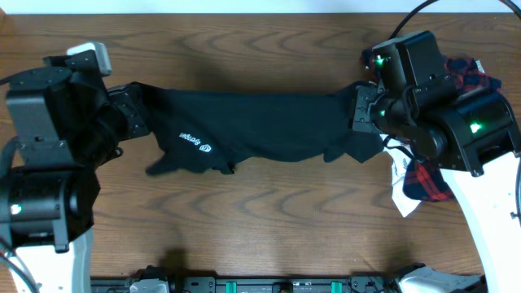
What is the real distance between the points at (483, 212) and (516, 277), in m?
0.071
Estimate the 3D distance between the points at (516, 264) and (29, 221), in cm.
46.7
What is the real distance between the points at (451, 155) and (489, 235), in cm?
9.5
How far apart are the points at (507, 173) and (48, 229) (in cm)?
43.8
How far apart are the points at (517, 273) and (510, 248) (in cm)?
2.7
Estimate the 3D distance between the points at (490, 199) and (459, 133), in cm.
7.4
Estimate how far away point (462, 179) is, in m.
0.369
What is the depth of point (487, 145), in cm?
35.7
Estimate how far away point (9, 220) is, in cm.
33.9
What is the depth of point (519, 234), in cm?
36.4
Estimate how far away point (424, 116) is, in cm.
38.2
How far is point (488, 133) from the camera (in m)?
0.357
